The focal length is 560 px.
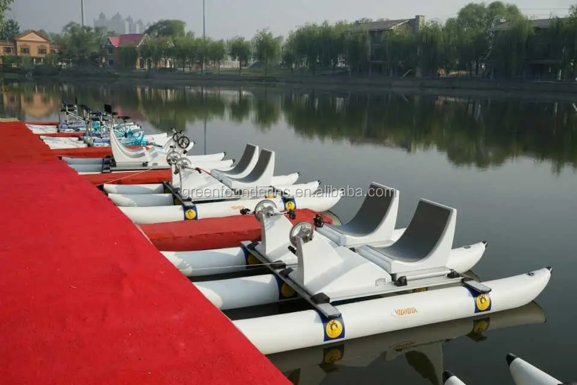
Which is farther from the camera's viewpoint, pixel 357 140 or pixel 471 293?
pixel 357 140

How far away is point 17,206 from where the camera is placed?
23.5ft

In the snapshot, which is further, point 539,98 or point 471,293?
point 539,98

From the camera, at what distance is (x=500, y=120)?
1082 inches

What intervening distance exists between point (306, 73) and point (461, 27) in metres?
17.8

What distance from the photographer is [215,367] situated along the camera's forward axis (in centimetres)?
362

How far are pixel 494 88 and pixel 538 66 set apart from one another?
681 centimetres

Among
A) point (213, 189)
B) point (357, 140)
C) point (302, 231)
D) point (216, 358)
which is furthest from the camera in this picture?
point (357, 140)

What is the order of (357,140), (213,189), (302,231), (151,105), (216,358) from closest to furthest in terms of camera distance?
(216,358) < (302,231) < (213,189) < (357,140) < (151,105)

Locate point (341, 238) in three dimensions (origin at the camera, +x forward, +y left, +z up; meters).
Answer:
(6.53, -0.62, -0.54)

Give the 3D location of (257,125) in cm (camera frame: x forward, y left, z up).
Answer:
(2539, 143, 306)

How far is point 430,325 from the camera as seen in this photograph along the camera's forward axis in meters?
5.78

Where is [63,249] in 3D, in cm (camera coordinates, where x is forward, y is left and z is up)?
(561, 227, -58)

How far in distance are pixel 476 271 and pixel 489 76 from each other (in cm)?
4698

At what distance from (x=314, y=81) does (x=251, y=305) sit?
54931 mm

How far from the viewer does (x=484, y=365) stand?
17.5ft

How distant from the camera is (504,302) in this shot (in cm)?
591

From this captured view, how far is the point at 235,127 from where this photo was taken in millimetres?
24484

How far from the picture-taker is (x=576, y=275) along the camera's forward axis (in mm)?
7418

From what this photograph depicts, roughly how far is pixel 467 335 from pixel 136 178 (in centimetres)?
677

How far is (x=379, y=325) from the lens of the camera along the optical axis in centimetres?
529

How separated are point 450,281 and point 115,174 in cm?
681

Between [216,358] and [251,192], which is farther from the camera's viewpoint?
[251,192]
